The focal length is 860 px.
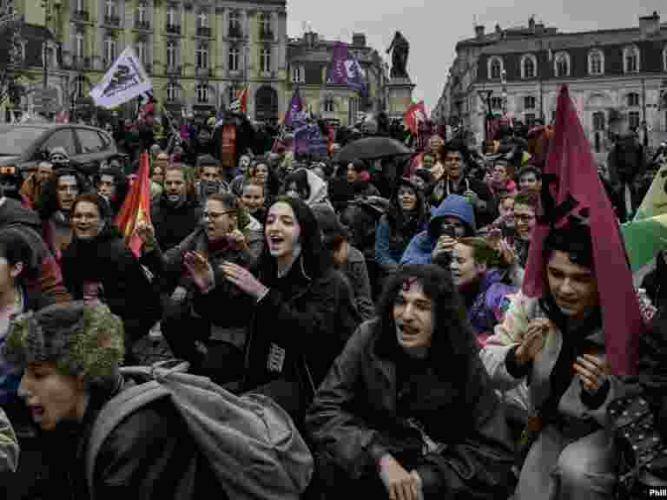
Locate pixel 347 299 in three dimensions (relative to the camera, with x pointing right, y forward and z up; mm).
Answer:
(82, 4963, -288)

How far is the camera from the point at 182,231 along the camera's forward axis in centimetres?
810

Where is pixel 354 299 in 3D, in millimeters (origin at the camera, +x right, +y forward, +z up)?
(129, 5255, -305)

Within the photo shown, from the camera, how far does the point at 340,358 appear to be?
398cm

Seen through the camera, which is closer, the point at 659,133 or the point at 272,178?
the point at 272,178

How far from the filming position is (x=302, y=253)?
4.98 m

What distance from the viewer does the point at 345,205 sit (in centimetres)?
974

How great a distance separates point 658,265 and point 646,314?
31.8 inches

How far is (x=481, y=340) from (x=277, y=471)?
232 cm

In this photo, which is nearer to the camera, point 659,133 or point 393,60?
point 393,60

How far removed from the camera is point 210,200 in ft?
20.0

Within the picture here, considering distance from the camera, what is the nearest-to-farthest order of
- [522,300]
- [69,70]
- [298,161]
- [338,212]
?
[522,300]
[338,212]
[298,161]
[69,70]

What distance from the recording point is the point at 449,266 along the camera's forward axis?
19.3ft

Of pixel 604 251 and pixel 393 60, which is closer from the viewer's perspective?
pixel 604 251

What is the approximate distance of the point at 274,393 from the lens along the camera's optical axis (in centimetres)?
458

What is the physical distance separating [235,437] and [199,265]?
5.71ft

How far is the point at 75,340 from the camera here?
307cm

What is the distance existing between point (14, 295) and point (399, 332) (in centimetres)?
206

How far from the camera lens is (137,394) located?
301 centimetres

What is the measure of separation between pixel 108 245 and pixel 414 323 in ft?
9.25

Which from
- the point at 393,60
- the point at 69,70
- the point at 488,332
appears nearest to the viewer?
the point at 488,332

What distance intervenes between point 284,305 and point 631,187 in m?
10.3

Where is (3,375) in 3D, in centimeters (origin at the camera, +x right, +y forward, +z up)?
(-156, 399, -59)
